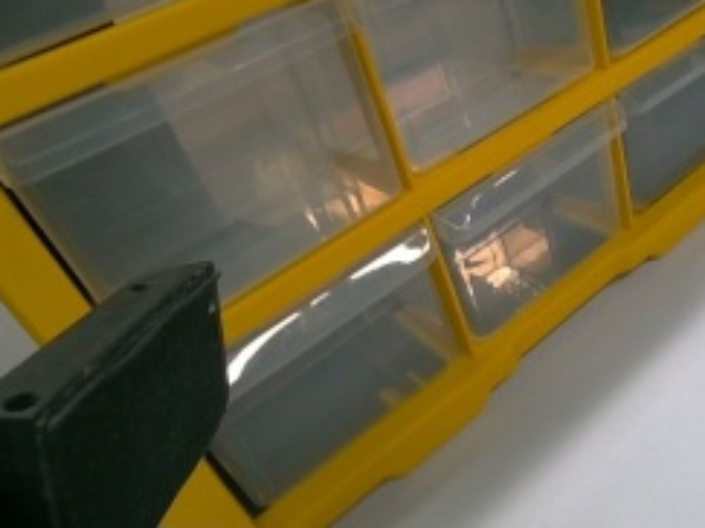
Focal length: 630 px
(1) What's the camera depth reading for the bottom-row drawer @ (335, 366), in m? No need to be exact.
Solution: 0.27
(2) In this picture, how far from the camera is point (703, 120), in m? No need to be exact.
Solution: 0.35
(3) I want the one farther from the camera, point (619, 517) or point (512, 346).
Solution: point (512, 346)
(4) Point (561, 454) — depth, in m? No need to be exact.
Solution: 0.27
